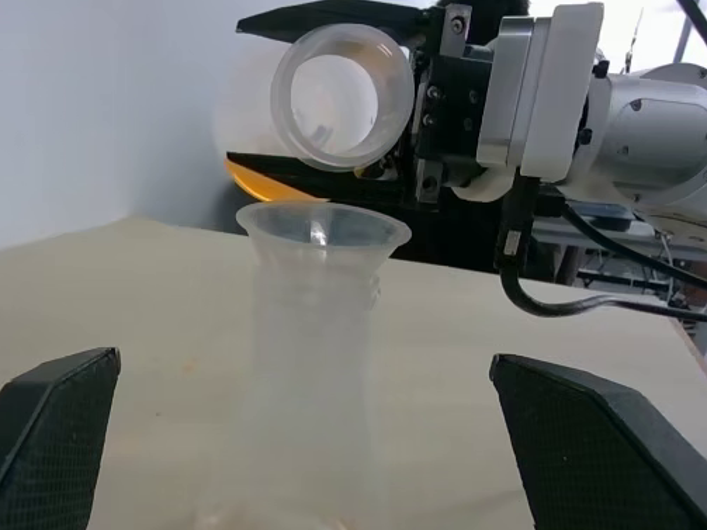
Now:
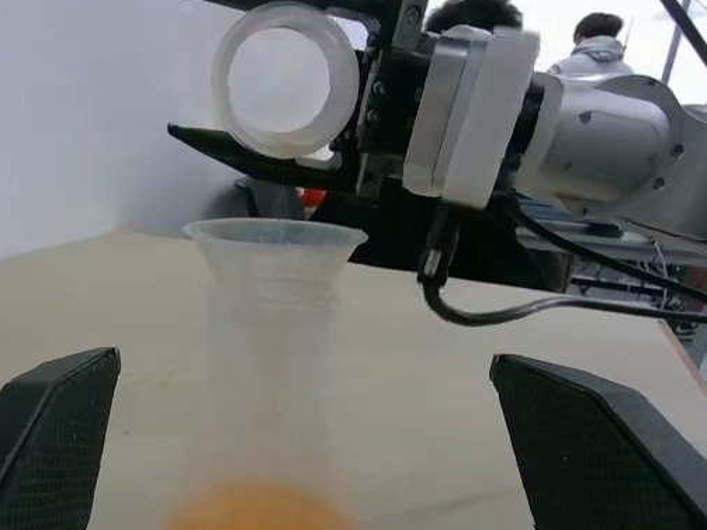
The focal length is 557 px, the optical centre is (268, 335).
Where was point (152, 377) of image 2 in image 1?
[172, 364]
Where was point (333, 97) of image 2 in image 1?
moved
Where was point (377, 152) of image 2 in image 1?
moved
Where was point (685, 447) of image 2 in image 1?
on the gripper
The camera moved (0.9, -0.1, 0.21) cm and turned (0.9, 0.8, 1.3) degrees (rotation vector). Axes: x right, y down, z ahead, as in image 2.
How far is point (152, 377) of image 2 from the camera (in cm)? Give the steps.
Same point in image 1: (172, 364)
Lens distortion: small
Without the rotation = (172, 364) rotated by (-0.9, -0.8, -1.3) degrees = (165, 375)
Shift in x = 165 - 152 = 13 px
Pixels from centre = 165 - 268 = -103 px
Depth = (focal length × move right - pixels from centre × move ahead) / shift = (557 × 0.9 - (-103) × 0.21) / 13 = (501.3 - (-21.63)) / 13 = 522.93 / 13 = 40.2 cm
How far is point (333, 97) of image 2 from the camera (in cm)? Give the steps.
Same point in image 1: it moved, so can't triangulate
Estimated depth ≈ 19.4 cm
